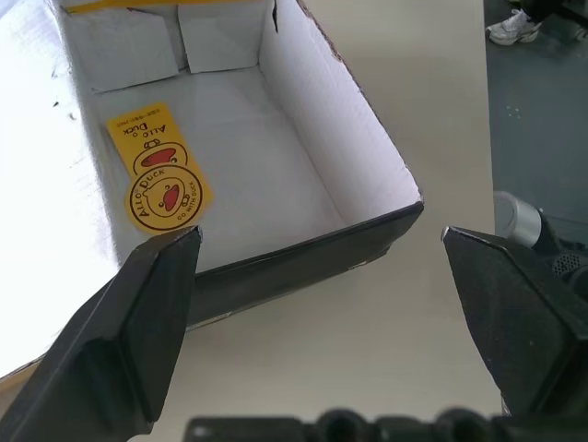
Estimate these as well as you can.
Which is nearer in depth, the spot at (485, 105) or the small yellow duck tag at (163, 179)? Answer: The small yellow duck tag at (163, 179) is closer to the camera.
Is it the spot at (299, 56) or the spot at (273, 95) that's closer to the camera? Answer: Going with the spot at (299, 56).
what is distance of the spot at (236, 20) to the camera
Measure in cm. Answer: The depth is 23.1 cm.
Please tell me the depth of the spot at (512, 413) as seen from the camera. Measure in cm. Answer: Close to 7.2 cm.
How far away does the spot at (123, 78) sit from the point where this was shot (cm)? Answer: Its depth is about 23.0 cm.
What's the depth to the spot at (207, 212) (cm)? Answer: Estimated at 21.4 cm.
